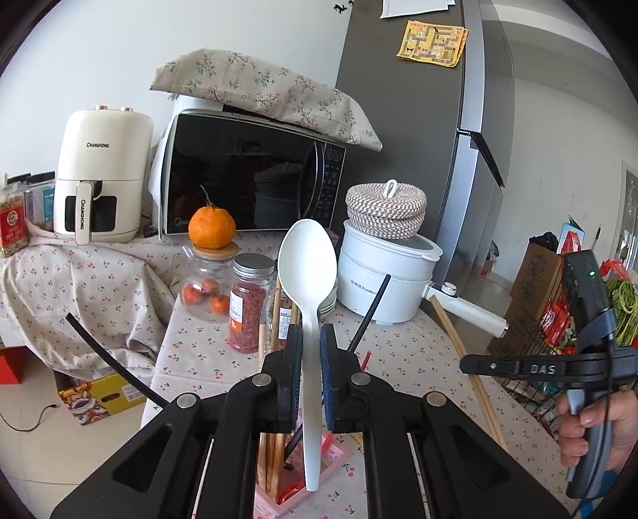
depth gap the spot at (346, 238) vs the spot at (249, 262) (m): 0.196
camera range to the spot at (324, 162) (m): 0.597
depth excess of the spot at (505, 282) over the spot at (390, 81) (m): 1.578
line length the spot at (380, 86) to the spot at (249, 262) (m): 0.804
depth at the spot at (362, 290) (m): 0.496
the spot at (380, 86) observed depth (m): 0.672
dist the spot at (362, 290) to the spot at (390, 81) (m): 0.736
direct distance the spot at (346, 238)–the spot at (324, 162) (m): 0.229
